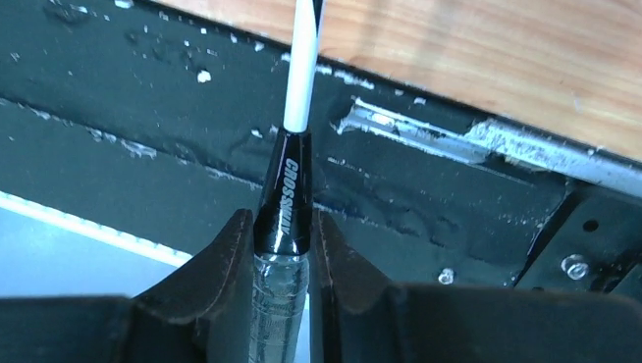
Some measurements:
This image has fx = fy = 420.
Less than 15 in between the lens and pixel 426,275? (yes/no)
yes
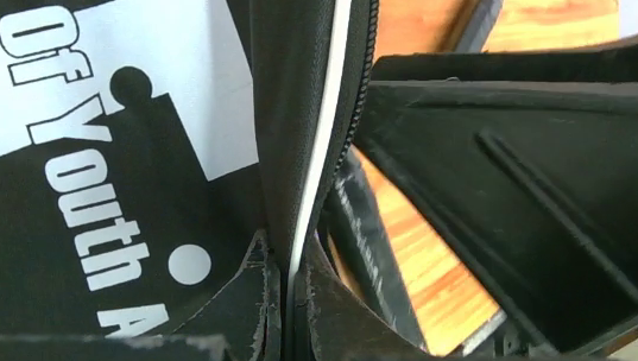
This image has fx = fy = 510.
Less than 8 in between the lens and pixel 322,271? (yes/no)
yes
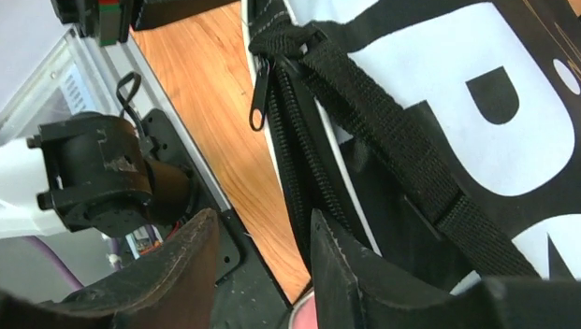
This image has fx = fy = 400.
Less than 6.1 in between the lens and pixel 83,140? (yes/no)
no
